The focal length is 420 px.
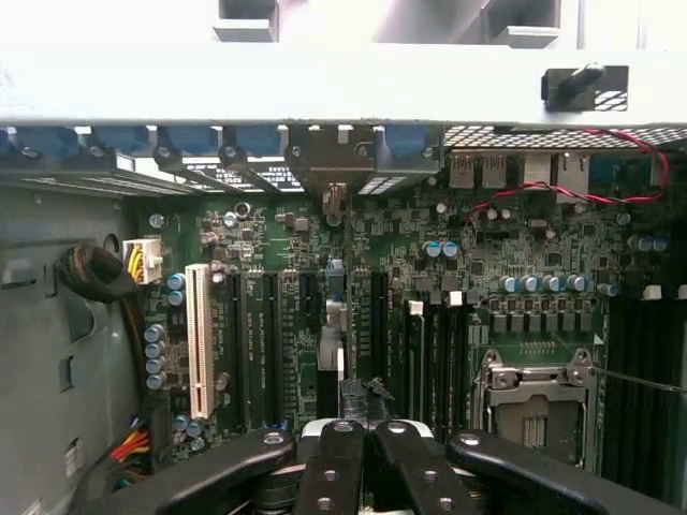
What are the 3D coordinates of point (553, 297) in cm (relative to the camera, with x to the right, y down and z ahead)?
(12.5, 2.1, 24.9)

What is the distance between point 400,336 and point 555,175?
4.73 inches

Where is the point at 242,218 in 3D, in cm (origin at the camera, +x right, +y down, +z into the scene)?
(-5.7, -2.5, 23.9)

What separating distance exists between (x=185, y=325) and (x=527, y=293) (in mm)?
201

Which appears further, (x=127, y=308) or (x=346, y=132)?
(x=127, y=308)

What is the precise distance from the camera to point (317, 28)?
24.8cm

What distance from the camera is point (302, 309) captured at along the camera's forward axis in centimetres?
23.6

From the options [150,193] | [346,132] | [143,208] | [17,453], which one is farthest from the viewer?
[143,208]

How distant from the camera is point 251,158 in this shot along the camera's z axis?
133 millimetres

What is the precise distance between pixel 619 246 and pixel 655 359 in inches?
2.87

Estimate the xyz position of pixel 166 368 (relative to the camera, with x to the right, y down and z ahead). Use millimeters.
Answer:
(-102, 62, 244)

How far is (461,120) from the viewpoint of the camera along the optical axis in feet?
0.299

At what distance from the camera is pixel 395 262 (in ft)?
0.803

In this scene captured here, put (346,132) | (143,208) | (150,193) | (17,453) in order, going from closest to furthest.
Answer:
(346,132), (17,453), (150,193), (143,208)

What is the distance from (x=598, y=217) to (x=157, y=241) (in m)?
0.254

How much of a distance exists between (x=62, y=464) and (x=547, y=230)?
0.882ft

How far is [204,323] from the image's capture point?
23.1cm

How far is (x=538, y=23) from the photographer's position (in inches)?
8.62

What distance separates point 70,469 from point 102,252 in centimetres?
9.8

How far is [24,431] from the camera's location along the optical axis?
0.158 meters

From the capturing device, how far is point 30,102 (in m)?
0.088

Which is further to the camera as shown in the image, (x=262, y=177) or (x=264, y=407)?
(x=264, y=407)
